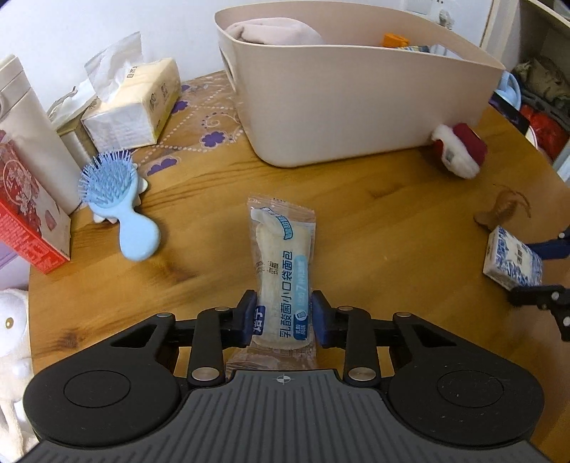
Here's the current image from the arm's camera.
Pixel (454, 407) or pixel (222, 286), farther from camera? Pixel (222, 286).
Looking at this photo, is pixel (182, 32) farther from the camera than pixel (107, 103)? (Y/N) Y.
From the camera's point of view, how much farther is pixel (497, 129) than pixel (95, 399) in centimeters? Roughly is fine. 25cm.
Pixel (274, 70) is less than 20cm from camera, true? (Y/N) Y.
